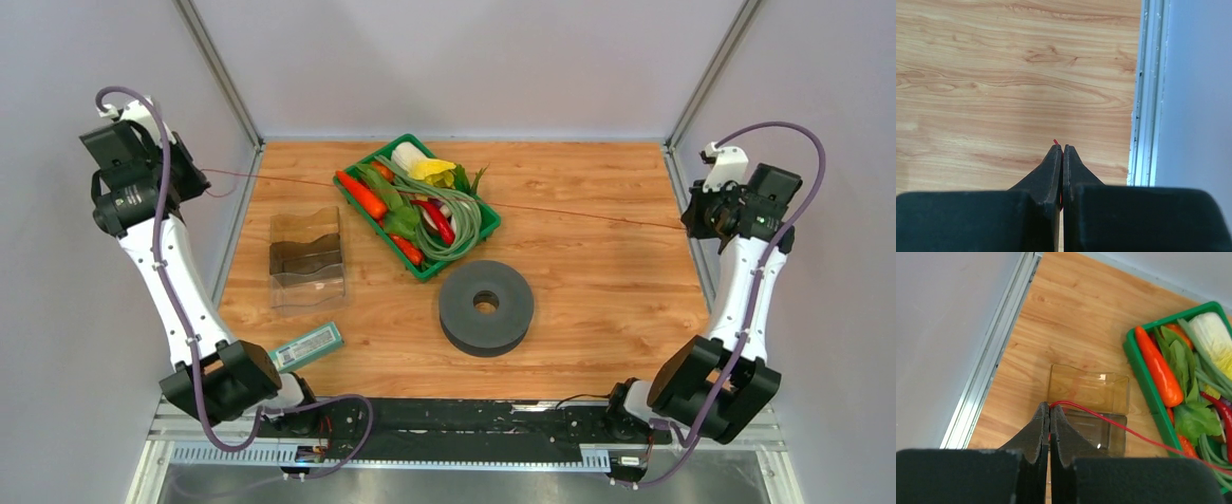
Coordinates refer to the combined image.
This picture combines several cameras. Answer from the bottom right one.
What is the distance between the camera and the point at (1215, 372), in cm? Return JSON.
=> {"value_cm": 47.6}
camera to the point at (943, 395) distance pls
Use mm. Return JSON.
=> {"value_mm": 374}
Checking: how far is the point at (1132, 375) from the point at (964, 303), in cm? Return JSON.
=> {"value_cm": 37.9}
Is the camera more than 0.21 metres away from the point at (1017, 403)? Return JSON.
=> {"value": true}
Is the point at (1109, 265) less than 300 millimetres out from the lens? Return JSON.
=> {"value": false}
